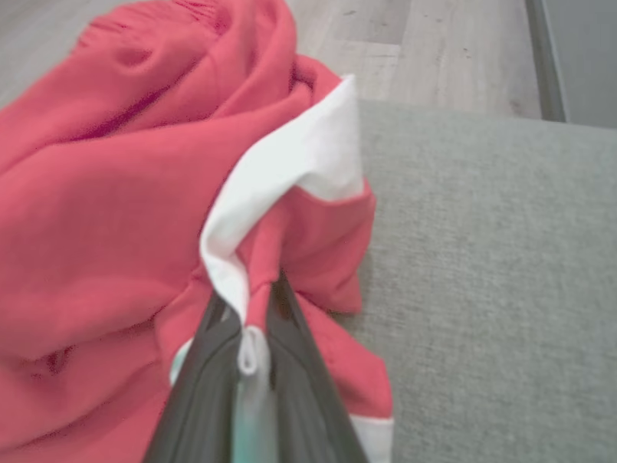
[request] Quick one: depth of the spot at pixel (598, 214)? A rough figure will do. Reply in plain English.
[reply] The camera is separated from the spot at pixel (598, 214) by 16 centimeters.
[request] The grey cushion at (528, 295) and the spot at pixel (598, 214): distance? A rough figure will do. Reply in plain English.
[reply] From the grey cushion at (528, 295) to the spot at pixel (598, 214) it is 5 centimeters.
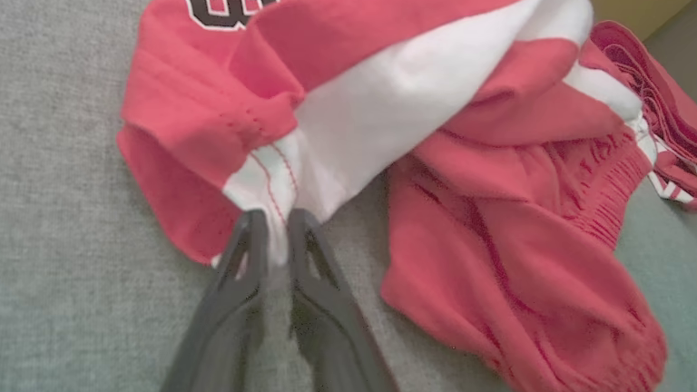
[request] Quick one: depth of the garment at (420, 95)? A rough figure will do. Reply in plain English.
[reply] The camera is separated from the garment at (420, 95) by 12 centimeters.
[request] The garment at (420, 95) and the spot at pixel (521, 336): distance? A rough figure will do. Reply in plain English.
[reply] From the garment at (420, 95) to the spot at pixel (521, 336) it is 7 centimeters.
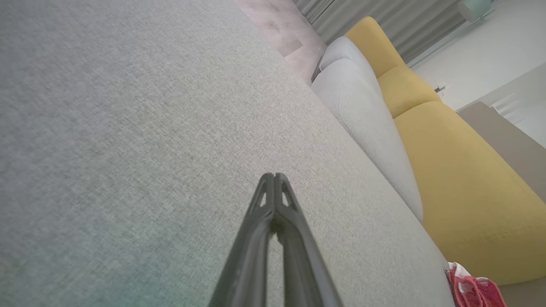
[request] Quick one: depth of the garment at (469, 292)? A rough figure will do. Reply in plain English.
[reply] The camera is separated from the garment at (469, 292) by 37 centimeters.
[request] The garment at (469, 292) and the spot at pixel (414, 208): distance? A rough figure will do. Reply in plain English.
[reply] From the garment at (469, 292) to the spot at pixel (414, 208) it is 36 centimeters.
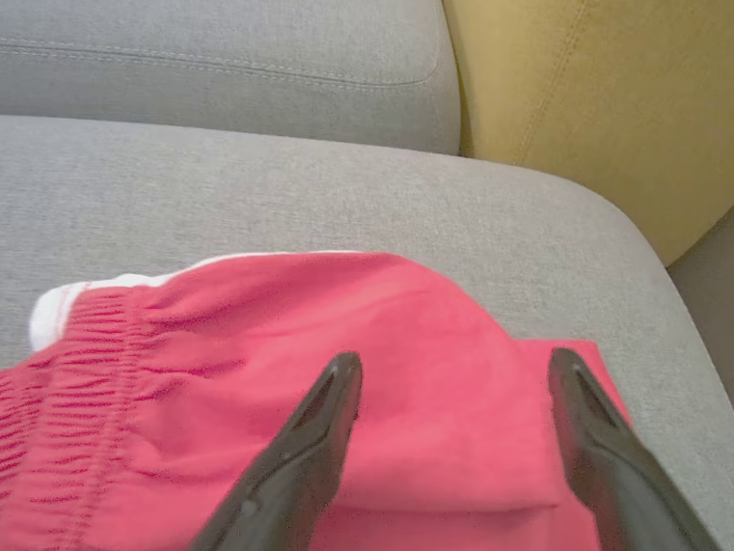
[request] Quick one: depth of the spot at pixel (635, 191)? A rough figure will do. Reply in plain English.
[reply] The camera is separated from the spot at pixel (635, 191) by 45 centimeters.
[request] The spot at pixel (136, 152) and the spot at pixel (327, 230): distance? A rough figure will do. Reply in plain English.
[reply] From the spot at pixel (136, 152) to the spot at pixel (327, 230) it is 12 centimeters.
